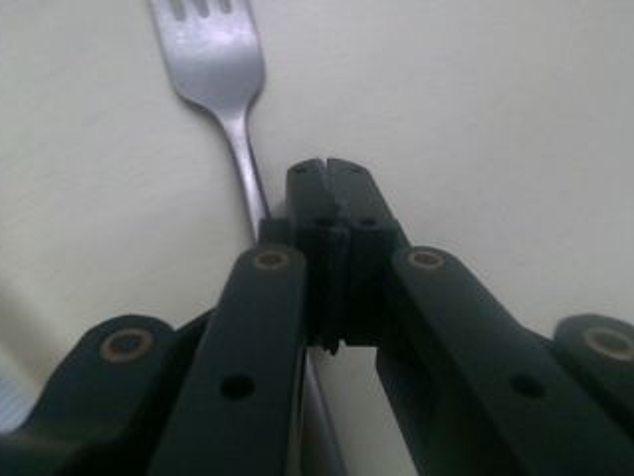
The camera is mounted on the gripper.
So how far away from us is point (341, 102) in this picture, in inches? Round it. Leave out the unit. 5
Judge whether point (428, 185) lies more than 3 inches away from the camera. Yes
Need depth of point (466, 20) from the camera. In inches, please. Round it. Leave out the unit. 5
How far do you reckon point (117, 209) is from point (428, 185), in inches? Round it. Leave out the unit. 3
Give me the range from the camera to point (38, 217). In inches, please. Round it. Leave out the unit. 4
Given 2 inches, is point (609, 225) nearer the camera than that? No
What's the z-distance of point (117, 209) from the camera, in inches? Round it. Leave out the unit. 4
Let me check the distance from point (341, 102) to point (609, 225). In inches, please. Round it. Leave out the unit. 4
